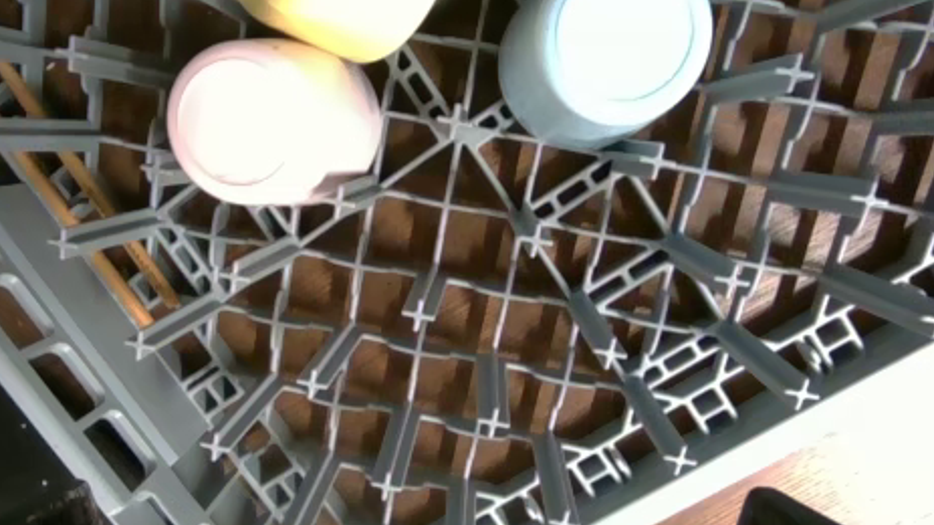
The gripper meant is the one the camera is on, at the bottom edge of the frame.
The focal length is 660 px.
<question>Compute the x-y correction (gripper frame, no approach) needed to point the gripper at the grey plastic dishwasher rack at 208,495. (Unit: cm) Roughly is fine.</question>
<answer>The gripper should go 10 cm to the left and 17 cm down.</answer>
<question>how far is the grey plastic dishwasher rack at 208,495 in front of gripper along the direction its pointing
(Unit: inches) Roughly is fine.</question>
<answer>It's 7 in.</answer>
